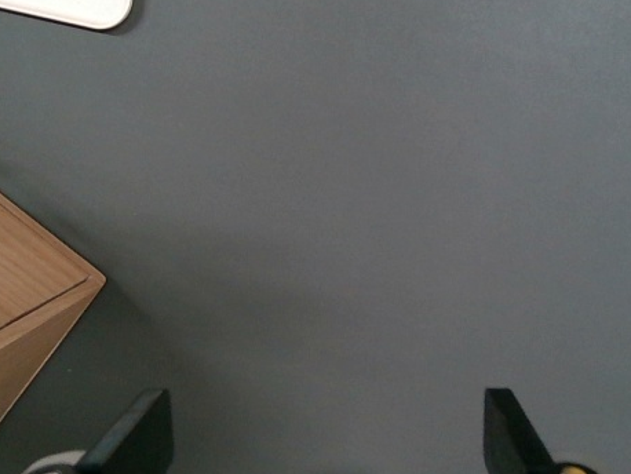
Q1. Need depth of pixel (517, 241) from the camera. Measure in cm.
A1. About 54.5cm.

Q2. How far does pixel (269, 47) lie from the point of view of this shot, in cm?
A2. 52.4cm, roughly.

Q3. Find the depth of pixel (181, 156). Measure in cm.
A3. The depth is 56.6cm.

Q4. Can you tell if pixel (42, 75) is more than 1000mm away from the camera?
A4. no

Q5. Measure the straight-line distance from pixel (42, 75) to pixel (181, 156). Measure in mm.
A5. roughly 164mm

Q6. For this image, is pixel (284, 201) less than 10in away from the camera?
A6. no

